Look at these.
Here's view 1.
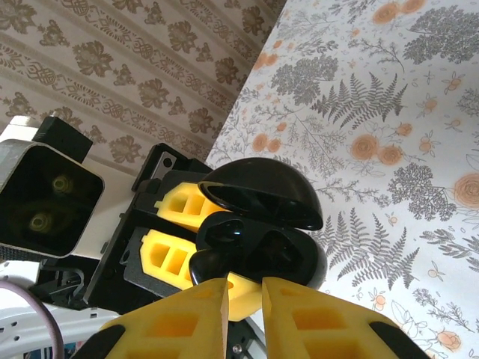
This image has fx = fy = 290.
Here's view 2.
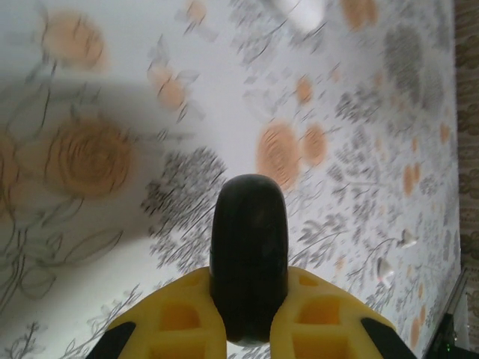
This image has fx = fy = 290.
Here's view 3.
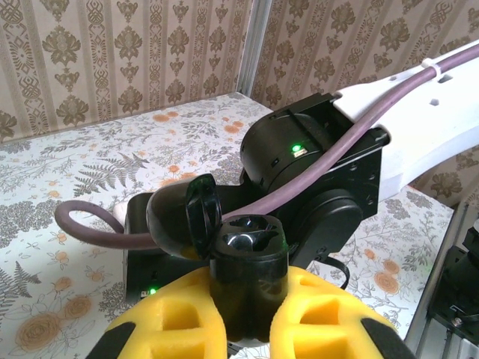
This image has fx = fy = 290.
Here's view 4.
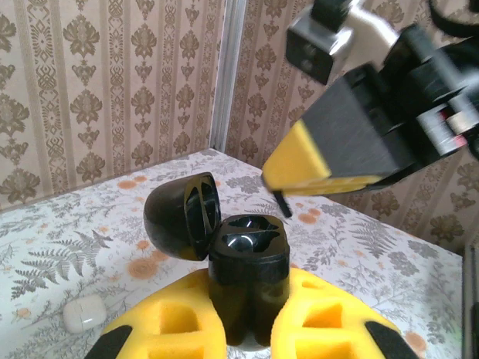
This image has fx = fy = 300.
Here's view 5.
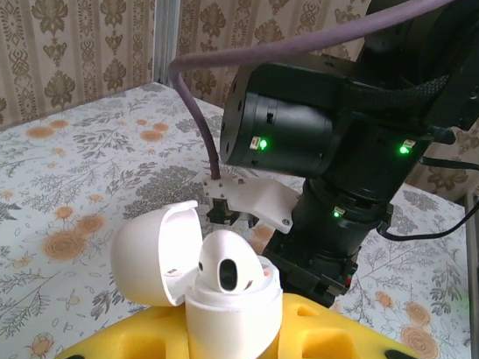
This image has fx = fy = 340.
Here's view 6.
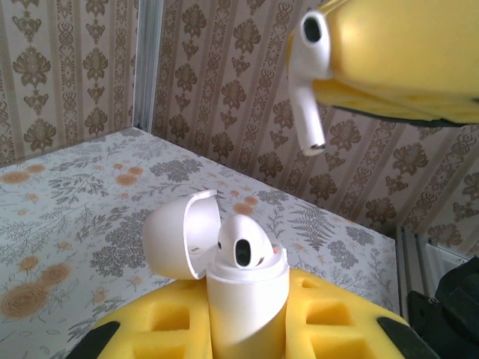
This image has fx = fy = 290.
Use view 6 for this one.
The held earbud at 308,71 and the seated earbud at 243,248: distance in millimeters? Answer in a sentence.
The vector from the held earbud at 308,71 to the seated earbud at 243,248 has a length of 44 mm.
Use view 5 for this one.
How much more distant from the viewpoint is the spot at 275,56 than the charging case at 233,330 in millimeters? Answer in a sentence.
Taking the charging case at 233,330 as the reference, the spot at 275,56 is farther away by 97 mm.
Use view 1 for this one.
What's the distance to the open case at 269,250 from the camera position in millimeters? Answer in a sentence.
From the lens, the open case at 269,250 is about 101 mm away.
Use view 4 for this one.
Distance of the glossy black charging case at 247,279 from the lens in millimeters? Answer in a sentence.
The camera depth at the glossy black charging case at 247,279 is 66 mm.
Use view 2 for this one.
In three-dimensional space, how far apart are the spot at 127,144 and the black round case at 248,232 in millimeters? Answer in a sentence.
Measured point to point, the spot at 127,144 and the black round case at 248,232 are 66 mm apart.
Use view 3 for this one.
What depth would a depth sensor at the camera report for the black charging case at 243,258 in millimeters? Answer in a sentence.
The range from the camera to the black charging case at 243,258 is 67 mm.
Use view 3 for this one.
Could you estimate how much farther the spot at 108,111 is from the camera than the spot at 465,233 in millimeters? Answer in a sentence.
The additional distance from the camera to the spot at 108,111, beyond the spot at 465,233, is 97 mm.
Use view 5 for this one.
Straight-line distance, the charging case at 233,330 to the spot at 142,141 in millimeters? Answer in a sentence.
A string stretched from the charging case at 233,330 to the spot at 142,141 would measure 561 mm.
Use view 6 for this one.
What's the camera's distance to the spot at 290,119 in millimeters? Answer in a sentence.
Seen from the camera, the spot at 290,119 lies at a depth of 680 mm.
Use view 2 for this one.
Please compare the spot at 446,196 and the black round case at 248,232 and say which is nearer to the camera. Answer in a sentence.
Weighing the spot at 446,196 against the black round case at 248,232 for camera distance, the nearer is the black round case at 248,232.
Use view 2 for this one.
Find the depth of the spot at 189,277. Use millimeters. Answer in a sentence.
The spot at 189,277 appears at a camera distance of 81 mm.
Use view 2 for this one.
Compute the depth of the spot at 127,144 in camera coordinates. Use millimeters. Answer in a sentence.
Relative to the camera, the spot at 127,144 sits at a depth of 111 mm.
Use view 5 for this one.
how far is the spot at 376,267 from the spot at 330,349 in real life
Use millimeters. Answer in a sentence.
As the crow flies, the spot at 330,349 to the spot at 376,267 is 414 mm.
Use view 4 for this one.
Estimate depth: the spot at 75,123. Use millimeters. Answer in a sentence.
The distance from the camera to the spot at 75,123 comes out to 614 mm.
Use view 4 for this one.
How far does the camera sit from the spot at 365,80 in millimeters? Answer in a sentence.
The camera sees the spot at 365,80 at a depth of 170 mm.
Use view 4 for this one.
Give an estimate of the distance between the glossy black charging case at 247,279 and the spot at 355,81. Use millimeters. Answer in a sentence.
distance from the glossy black charging case at 247,279 to the spot at 355,81 is roughly 140 mm
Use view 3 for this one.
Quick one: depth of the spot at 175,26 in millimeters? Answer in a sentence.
Looking through the camera, the spot at 175,26 is about 723 mm away.
